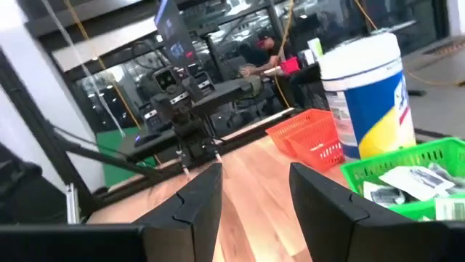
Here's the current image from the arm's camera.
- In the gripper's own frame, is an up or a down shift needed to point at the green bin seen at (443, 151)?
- Down
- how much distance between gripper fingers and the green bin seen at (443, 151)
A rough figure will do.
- About 34 cm
